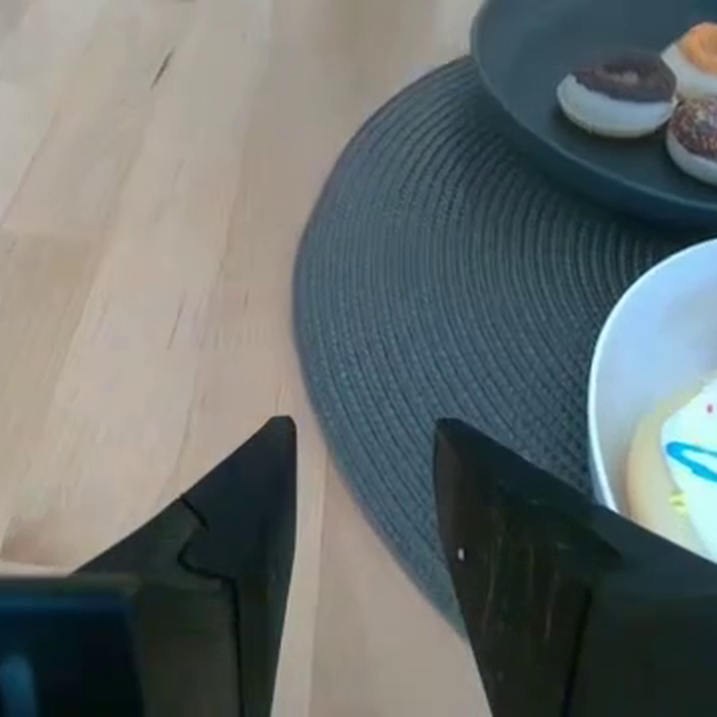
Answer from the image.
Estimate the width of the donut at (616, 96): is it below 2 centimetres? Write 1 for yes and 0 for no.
0
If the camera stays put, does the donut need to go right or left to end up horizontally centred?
left
